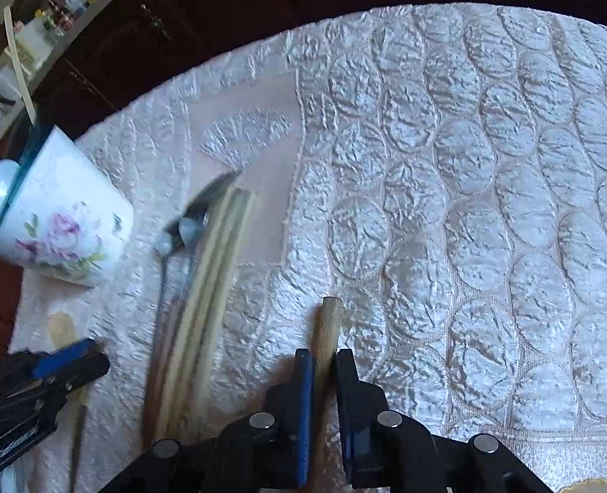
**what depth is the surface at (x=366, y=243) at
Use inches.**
I'd say 5.6 inches.

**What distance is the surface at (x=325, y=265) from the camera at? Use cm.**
The depth is 14.6 centimeters.

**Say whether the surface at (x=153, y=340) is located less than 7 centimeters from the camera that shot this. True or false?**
false

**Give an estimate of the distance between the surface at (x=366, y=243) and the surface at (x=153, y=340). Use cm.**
The distance is about 13.7 centimeters.

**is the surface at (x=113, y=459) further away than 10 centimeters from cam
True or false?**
true

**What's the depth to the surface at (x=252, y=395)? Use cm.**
It's about 12.8 centimeters away.

